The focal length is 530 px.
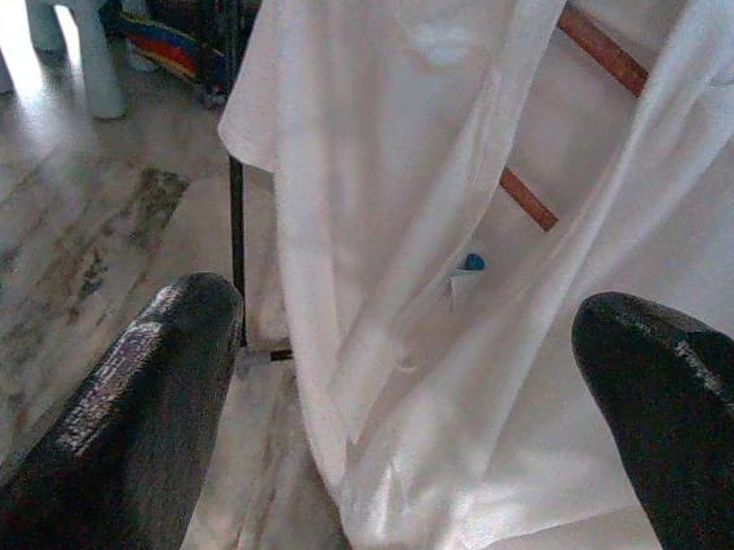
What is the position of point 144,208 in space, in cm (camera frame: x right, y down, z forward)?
(-45.8, -13.7, 109.0)

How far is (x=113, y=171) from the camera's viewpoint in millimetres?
1141

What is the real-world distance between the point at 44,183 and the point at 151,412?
120.6cm

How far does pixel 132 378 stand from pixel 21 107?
4.689 feet

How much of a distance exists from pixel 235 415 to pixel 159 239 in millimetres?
405

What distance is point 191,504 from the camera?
0.269ft

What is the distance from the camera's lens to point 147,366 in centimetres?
6.7

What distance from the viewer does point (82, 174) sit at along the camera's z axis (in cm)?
111.5

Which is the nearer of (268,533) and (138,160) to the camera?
(268,533)

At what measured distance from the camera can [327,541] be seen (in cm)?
75.8

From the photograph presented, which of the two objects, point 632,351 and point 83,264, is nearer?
point 632,351

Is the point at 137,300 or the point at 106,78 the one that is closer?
the point at 137,300

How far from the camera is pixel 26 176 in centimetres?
107.7

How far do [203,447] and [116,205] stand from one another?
43.98 inches

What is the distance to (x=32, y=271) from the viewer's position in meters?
0.939

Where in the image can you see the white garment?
[477,222]

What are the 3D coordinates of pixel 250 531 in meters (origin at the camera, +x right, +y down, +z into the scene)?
(-0.165, 0.362, 0.746)

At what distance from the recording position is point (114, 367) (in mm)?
67
